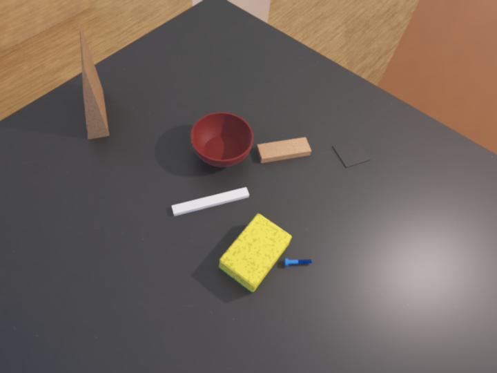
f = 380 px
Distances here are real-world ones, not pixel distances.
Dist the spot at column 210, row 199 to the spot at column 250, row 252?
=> 0.118 metres.
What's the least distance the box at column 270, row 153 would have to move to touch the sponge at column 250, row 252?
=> 0.115 metres.
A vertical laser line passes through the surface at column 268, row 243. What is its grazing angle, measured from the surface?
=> 90 deg.
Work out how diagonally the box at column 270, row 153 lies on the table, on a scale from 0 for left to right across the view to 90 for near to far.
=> 14 deg.
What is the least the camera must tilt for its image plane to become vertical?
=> 58 deg.
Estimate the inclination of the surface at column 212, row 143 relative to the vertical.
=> 90 deg.
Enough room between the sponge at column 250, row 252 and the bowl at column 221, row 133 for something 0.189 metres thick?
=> No.
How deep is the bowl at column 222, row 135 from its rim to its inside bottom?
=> 0.038 metres.
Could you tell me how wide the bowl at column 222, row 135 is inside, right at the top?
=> 0.097 metres.
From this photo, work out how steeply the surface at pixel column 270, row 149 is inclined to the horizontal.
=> 0 deg.
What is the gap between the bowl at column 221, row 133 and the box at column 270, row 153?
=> 0.018 metres.
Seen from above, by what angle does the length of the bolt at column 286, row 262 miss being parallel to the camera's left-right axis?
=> 4 deg.
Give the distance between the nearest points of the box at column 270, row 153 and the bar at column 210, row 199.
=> 0.059 metres.
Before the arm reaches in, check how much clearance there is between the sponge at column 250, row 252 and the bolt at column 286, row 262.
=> 0.007 metres.
